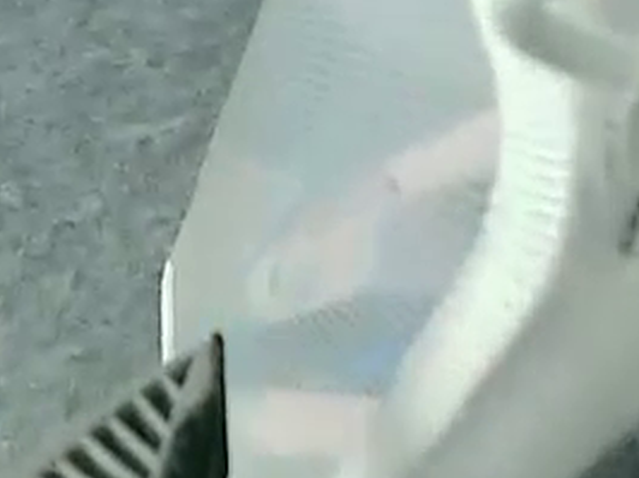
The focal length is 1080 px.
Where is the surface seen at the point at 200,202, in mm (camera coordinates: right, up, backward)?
(-33, 10, -298)

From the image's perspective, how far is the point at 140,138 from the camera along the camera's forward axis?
0.316m

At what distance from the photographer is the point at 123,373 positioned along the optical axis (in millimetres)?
284

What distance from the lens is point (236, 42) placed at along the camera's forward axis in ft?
1.062

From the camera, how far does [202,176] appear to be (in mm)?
302

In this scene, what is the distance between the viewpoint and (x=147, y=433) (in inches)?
4.24

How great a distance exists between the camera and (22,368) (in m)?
0.292

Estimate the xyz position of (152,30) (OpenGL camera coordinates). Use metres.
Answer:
(-0.052, 0.065, -0.334)

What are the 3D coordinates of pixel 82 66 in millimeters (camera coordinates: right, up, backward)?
(-73, 53, -334)

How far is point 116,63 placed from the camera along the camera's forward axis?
0.331m

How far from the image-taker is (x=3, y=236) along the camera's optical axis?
31.3 cm

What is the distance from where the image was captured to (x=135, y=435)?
10.7 cm
